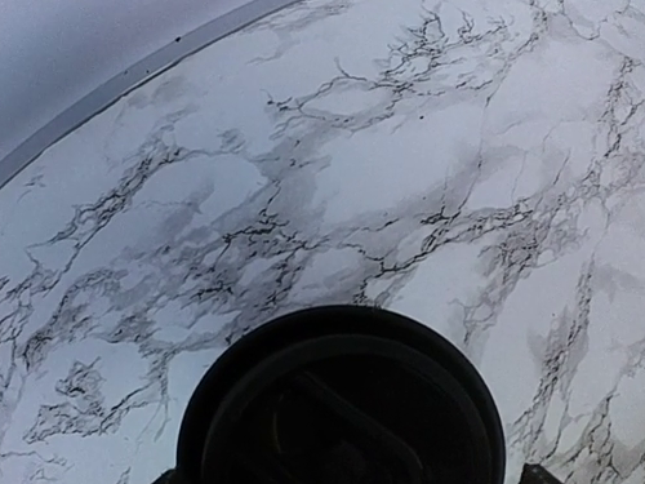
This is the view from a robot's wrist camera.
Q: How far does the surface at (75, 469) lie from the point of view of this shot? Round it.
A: Somewhere near 20 centimetres.
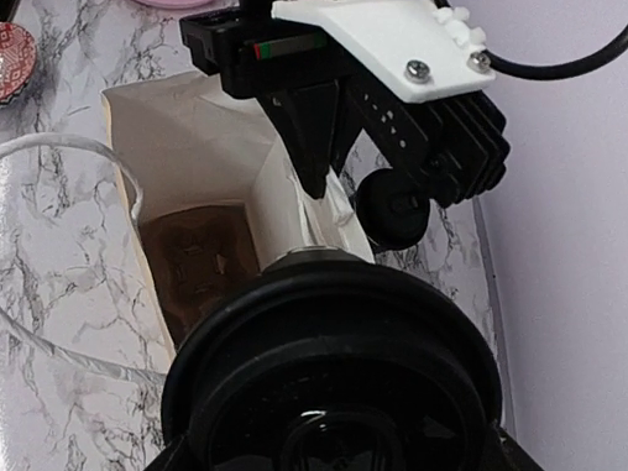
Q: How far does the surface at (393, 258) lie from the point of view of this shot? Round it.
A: Somewhere near 56 centimetres.
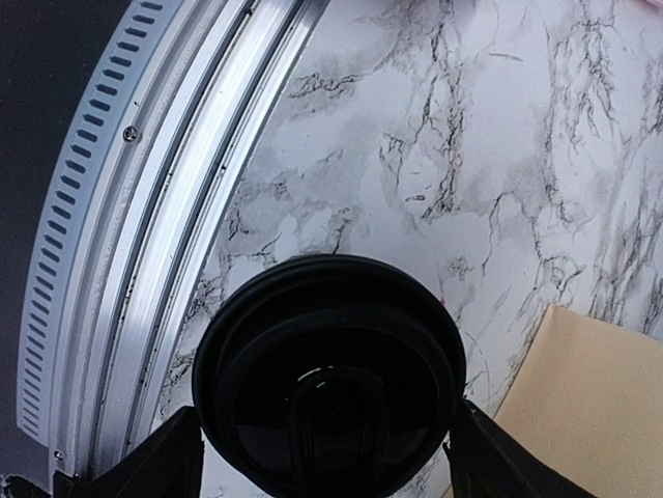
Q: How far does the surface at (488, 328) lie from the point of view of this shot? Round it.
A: Somewhere near 22 centimetres.
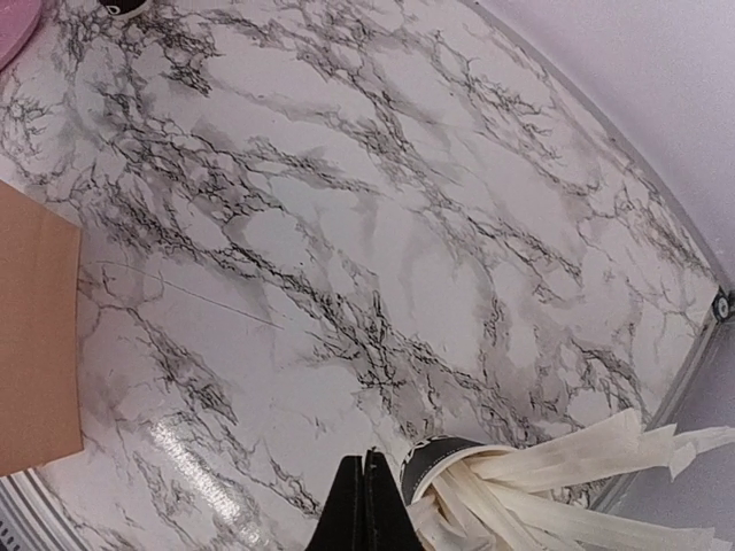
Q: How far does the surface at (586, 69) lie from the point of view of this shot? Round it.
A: Somewhere near 38 centimetres.
